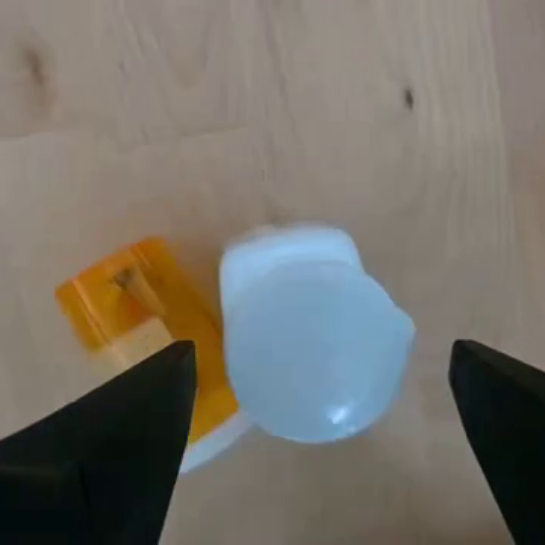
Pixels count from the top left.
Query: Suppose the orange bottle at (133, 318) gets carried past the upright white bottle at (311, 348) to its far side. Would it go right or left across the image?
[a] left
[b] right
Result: b
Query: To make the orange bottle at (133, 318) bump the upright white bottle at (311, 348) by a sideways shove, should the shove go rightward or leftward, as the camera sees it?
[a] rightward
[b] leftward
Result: a
